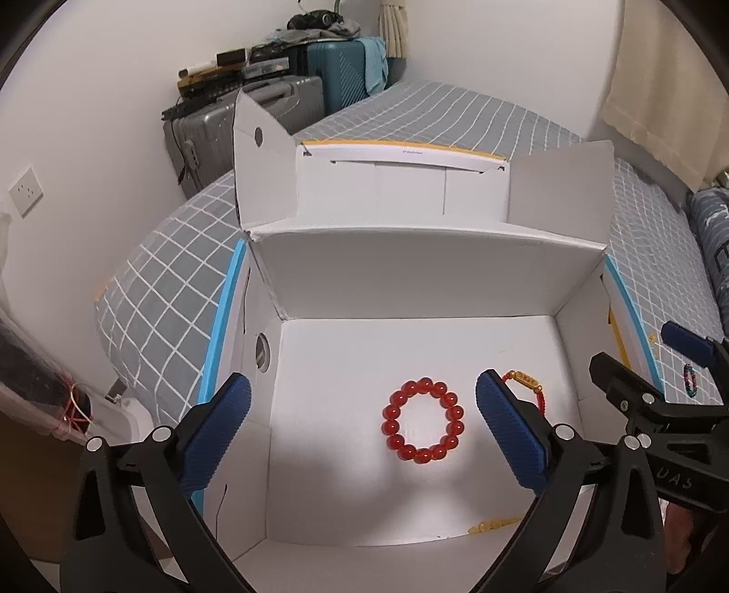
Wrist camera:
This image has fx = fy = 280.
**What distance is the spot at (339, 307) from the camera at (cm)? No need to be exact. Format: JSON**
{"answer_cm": 27}

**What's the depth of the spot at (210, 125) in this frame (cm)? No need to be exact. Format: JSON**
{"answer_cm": 46}

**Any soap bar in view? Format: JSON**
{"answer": false}

